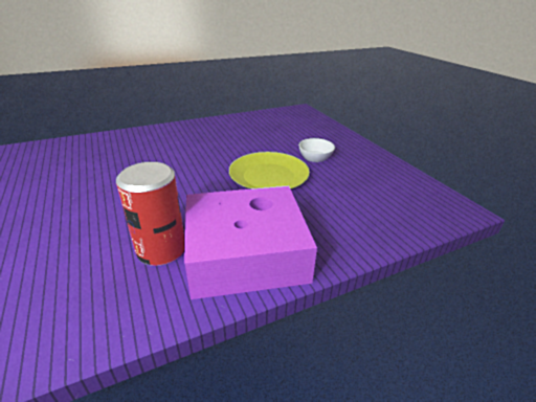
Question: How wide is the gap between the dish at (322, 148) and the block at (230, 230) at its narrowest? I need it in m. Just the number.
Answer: 0.19

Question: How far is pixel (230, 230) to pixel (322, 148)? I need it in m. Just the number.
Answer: 0.39

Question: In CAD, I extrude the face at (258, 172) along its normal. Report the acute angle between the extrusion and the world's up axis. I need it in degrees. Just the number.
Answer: 0

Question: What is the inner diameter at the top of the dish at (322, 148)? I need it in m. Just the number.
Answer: 0.07

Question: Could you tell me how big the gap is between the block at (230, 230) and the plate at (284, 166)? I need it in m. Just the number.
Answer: 0.06

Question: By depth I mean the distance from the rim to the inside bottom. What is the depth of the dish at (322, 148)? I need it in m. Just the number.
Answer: 0.02

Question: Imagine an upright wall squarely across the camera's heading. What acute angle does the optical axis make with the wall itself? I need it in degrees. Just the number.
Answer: 56

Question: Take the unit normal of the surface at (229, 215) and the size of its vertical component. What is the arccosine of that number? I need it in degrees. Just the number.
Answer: 0

